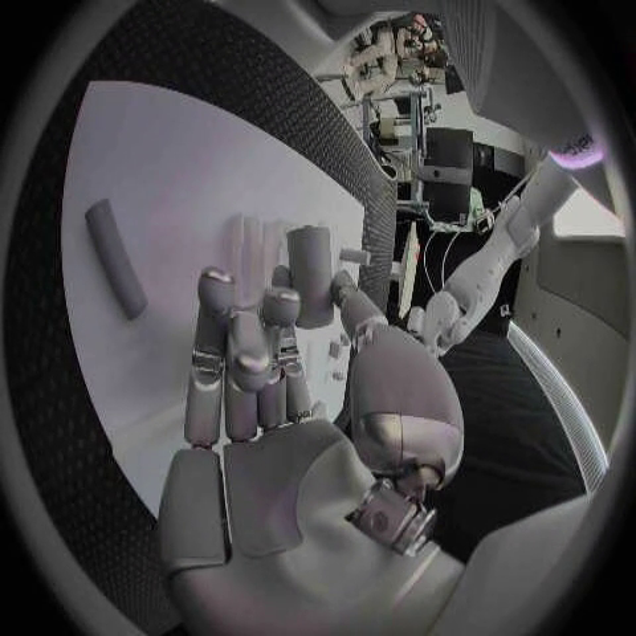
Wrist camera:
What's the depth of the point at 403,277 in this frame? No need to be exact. About 1.12 meters from the camera.
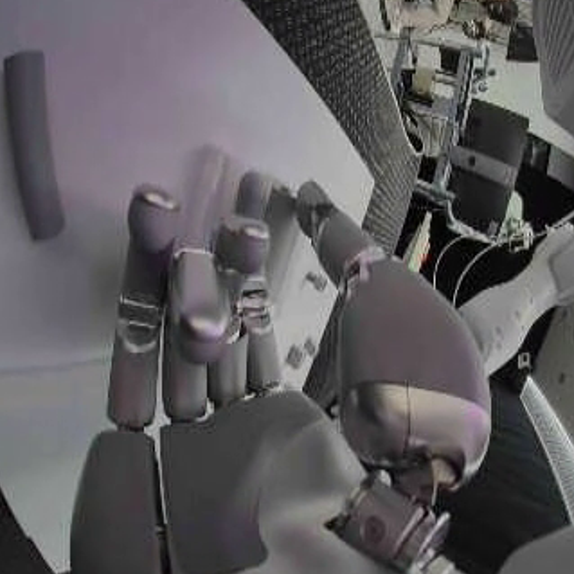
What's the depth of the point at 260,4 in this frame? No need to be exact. About 0.10 meters from the camera.
